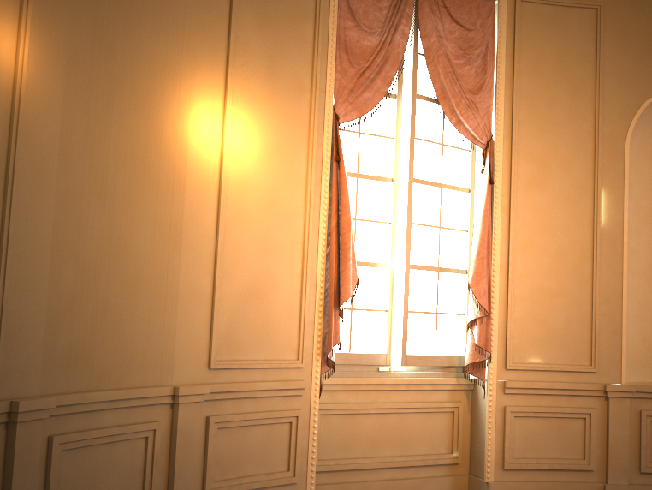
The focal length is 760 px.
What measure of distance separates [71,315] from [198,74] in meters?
1.55

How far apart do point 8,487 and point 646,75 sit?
4.99m

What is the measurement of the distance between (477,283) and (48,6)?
3.22 meters

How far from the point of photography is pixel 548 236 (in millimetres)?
5530

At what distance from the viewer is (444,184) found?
5.59 metres

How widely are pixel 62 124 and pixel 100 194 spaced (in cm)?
39

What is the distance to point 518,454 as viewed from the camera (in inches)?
211

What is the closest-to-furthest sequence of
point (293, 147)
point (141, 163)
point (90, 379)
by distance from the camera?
point (90, 379)
point (141, 163)
point (293, 147)

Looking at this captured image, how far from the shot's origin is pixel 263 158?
4701mm

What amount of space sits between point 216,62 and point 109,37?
2.51 feet

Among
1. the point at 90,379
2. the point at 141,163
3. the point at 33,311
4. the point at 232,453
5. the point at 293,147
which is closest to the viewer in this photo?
the point at 33,311

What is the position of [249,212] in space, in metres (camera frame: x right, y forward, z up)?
(-0.45, 4.61, 0.19)

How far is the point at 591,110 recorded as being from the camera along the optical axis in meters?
5.63

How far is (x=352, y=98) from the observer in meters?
5.13

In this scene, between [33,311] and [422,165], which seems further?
[422,165]

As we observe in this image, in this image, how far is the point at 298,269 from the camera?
4.83 meters

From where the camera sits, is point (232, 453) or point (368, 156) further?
point (368, 156)

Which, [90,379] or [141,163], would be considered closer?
[90,379]

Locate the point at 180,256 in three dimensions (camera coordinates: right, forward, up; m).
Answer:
(-0.79, 4.22, -0.06)

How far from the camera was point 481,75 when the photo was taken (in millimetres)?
5558

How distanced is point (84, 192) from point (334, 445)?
2491 mm

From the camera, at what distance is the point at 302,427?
4.79 metres

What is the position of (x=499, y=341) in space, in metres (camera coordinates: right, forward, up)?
(1.26, 5.41, -0.70)
